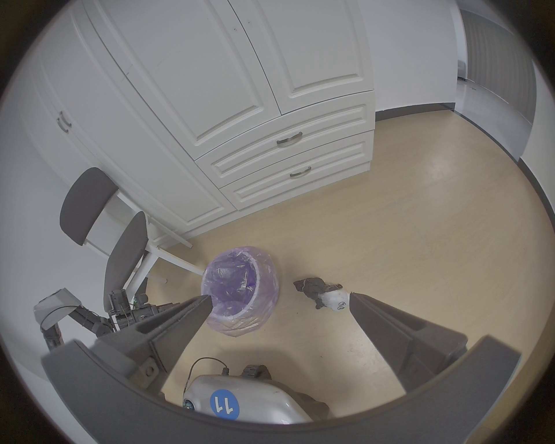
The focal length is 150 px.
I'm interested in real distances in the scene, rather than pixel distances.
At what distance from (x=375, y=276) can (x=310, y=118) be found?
657mm

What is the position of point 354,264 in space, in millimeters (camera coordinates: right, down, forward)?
(311, 167, 554)

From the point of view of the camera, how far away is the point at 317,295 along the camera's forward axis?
450mm

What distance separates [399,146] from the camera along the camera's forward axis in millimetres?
775

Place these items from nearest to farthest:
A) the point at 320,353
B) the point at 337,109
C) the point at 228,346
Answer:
the point at 320,353, the point at 337,109, the point at 228,346

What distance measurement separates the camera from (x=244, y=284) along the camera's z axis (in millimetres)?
542

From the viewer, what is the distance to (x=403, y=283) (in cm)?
43.8

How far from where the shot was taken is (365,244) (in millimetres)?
575

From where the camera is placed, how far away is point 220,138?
0.51 metres

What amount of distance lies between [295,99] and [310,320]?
81.2cm

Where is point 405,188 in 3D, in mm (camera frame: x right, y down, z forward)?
(666, -180, 625)

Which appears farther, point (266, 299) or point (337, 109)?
point (337, 109)

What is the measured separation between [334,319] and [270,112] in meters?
0.79

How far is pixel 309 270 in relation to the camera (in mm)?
607

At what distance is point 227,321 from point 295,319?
280 mm

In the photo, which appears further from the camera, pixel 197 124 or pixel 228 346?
pixel 228 346

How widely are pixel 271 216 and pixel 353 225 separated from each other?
430 millimetres

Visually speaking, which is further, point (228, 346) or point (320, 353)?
point (228, 346)

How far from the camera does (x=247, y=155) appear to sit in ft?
1.94

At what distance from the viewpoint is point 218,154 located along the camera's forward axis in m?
0.56

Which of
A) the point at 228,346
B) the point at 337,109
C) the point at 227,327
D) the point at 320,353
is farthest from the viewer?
the point at 228,346

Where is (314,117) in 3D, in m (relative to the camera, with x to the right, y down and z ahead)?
(0.144, -0.403, 0.498)

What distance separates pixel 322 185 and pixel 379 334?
2.700 feet
